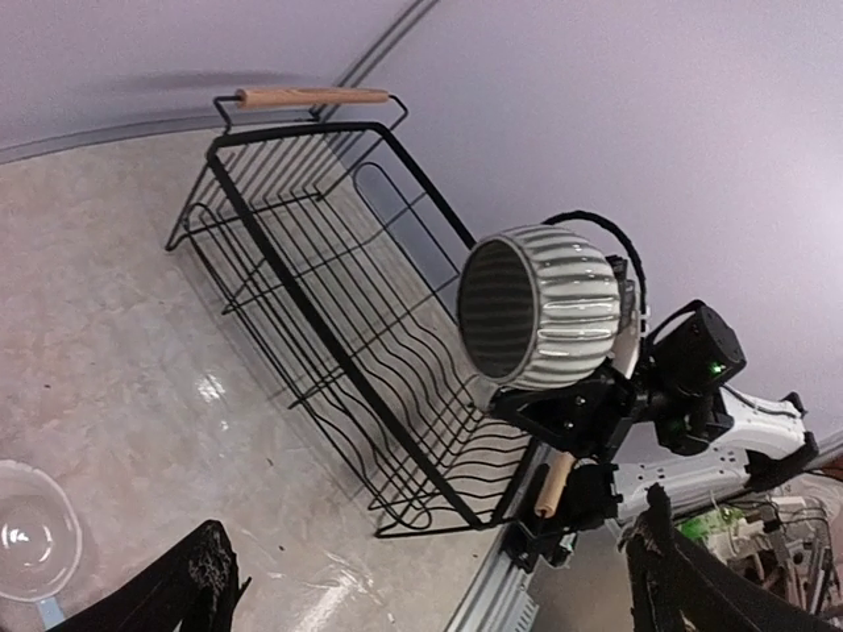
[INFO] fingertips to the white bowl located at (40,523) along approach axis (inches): 3.6
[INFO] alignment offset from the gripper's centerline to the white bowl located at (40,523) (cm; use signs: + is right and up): (-29.6, -16.5)
